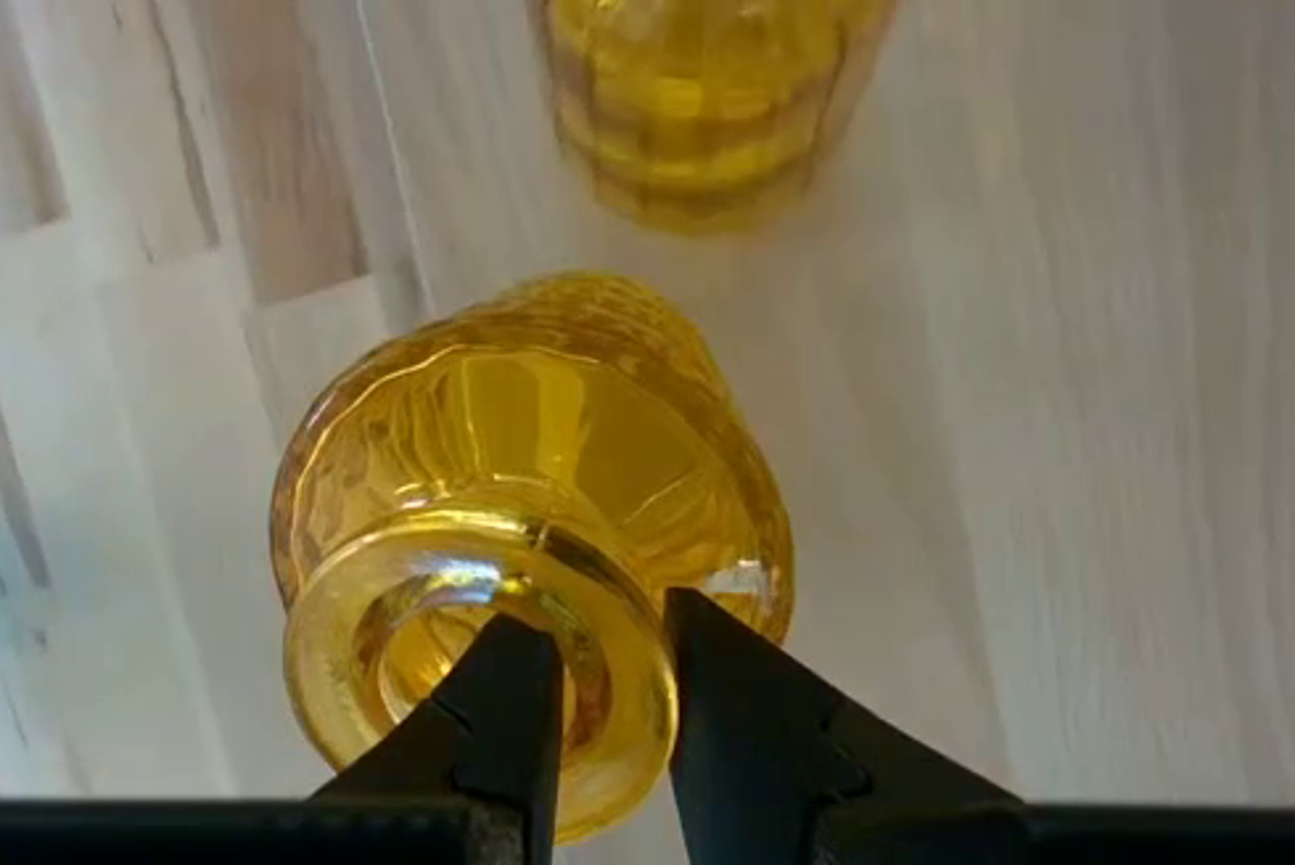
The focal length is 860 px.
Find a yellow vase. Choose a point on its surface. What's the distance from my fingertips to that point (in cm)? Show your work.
Where the fingertips would meet: at (621, 633), depth ≈ 11.0 cm
Yellow vase: at (527, 477), depth ≈ 10.7 cm
Forward = object depth - fingertip depth = 10.7 - 11.0 = -0.3 cm
Right of the fingertips ≈ -1.2 cm
Down from the fingertips ≈ -2.0 cm
Distance = sqrt(forward^2 + right^2 + down^2) = sqrt((-0.3)^2 + (-1.2)^2 + (-2.0)^2) = 2.4 cm
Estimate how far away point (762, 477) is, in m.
0.112
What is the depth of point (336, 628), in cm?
10.2
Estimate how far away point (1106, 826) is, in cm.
3.5
